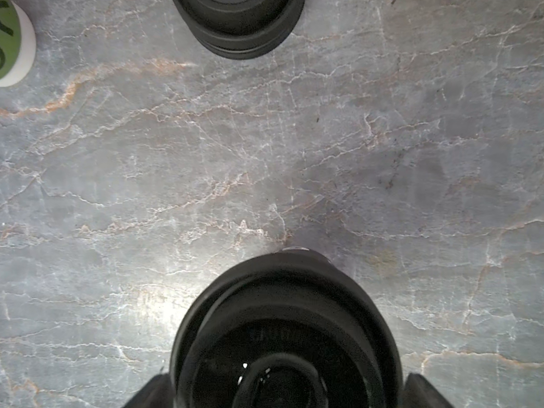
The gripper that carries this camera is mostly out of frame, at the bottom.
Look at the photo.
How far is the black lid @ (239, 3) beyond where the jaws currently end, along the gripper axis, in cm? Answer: About 14.7 cm, forward only.
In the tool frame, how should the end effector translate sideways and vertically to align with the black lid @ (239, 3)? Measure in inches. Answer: You'd move 1.1 in to the left and 4.6 in up.
